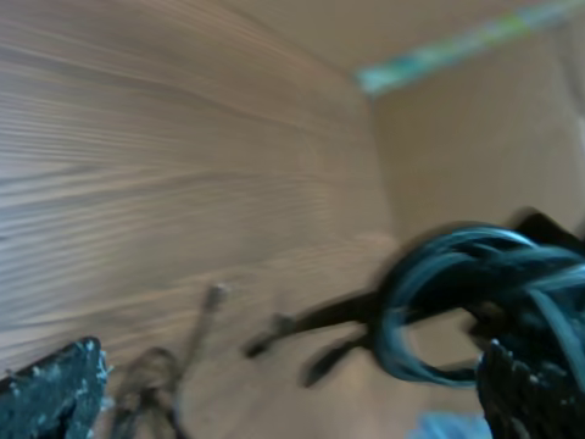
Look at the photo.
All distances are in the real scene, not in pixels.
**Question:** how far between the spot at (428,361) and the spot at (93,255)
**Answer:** 88.3 cm

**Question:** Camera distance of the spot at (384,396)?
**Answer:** 74.9 cm

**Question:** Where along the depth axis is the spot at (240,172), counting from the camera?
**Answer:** 52.6 cm

